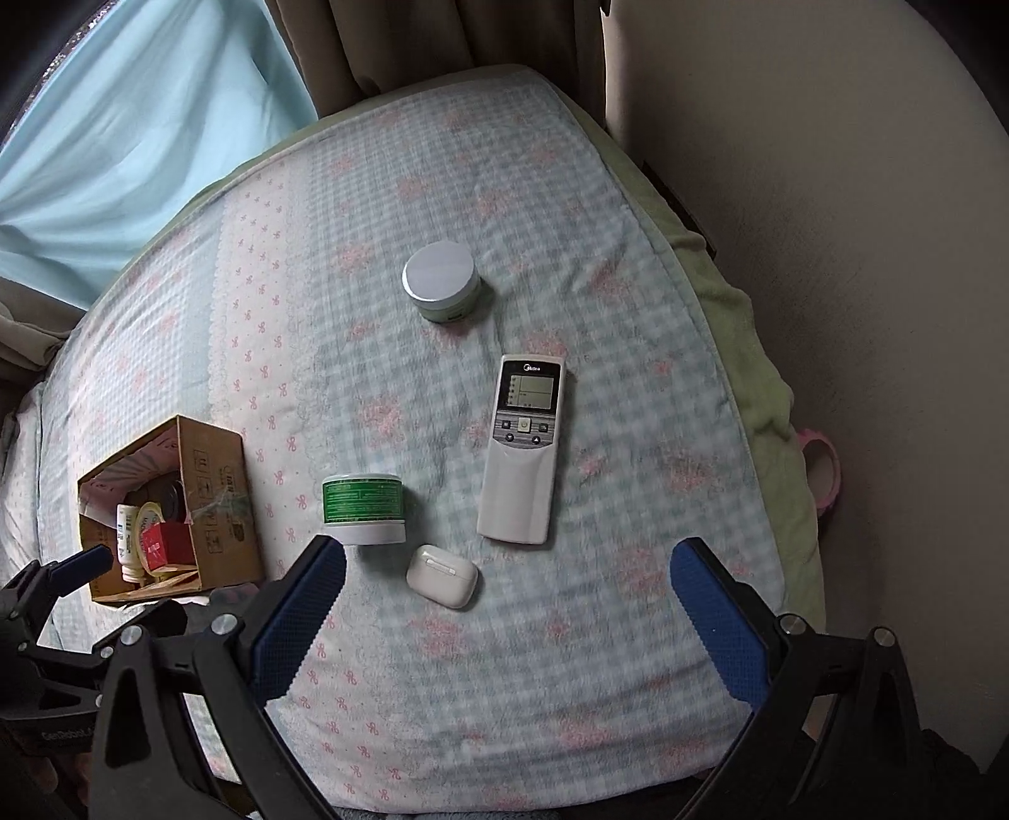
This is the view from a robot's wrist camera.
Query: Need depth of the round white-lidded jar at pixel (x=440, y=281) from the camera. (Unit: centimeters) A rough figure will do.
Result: ~34 centimeters
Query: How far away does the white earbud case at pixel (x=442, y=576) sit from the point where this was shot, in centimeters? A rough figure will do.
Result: ~32 centimeters
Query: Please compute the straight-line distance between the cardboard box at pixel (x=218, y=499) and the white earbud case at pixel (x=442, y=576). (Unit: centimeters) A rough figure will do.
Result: ~25 centimeters
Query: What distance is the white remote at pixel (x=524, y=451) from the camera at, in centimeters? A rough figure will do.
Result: ~33 centimeters
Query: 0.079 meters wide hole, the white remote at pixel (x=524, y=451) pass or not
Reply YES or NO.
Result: YES
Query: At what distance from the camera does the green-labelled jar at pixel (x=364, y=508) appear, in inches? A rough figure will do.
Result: ~11 inches
